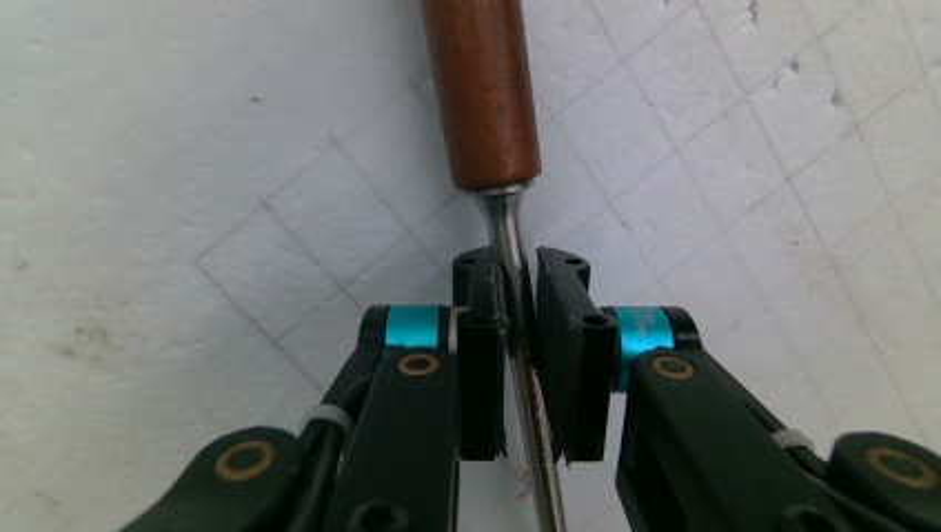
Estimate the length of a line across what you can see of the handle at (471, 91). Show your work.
True span: about 1.6 cm
Opposite edges: (438, 97), (528, 83)
Span in pixels = sqrt((528 - 438)^2 + (97 - 83)^2) = 91 px
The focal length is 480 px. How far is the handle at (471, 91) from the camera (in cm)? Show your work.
Depth = focal length * true span / span in pixels = 480 * 1.6 / 91 = 8.4 cm
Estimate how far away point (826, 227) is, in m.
0.120
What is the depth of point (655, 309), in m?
0.077
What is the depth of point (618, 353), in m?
0.073
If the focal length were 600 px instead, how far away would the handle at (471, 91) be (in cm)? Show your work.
Depth = focal length * true span / span in pixels = 600 * 1.6 / 91 = 10.5 cm
